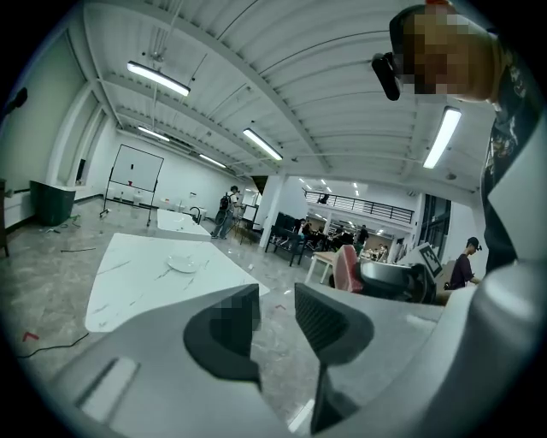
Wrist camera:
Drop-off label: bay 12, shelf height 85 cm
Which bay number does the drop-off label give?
The label gives bay 12.
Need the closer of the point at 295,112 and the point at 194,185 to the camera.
point at 295,112
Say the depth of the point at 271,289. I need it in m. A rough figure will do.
2.0
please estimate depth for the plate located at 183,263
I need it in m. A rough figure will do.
0.6
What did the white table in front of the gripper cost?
I can't tell what the table cost from a photo.
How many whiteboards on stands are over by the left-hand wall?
There is one whiteboard on a stand by the left-hand wall.
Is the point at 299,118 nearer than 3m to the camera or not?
Yes.
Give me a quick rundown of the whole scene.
It's a large indoor workspace with a ribbed white ceiling, strip lights and a shiny grey floor, seen through a wide fisheye lens. A white marbled table with a round white item on it sits ahead of the dark gripper jaws, with a whiteboard further back on the left. Several people are around the room, including one close by at the upper right whose face is pixelated.
